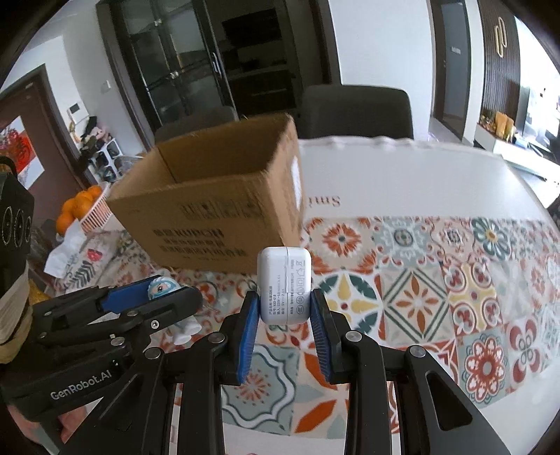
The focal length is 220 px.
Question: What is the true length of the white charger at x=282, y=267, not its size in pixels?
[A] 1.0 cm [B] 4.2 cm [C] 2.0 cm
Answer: B

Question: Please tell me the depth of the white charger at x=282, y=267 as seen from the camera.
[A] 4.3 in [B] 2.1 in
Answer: A

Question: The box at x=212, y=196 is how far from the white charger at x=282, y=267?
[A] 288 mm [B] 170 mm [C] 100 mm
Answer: C

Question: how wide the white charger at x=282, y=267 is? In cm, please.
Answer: 2.8 cm

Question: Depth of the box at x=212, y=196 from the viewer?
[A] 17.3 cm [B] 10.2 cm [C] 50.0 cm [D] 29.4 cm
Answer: A

